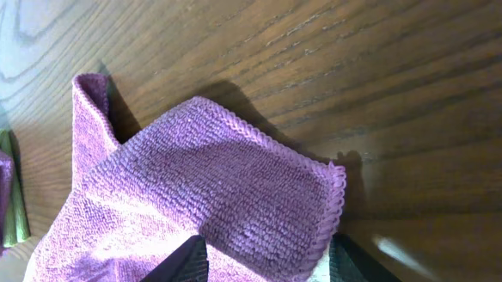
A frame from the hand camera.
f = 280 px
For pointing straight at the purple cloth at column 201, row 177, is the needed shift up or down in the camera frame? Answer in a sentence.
Move the hand up.
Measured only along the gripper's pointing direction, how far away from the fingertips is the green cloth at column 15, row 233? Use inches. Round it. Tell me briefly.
Around 8 in forward.
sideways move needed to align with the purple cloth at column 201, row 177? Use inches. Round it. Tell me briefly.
Around 1 in left.
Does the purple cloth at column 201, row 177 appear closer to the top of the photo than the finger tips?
Yes.
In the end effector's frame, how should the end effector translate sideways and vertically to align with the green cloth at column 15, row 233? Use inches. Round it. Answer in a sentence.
Go 13 in left and 7 in down.
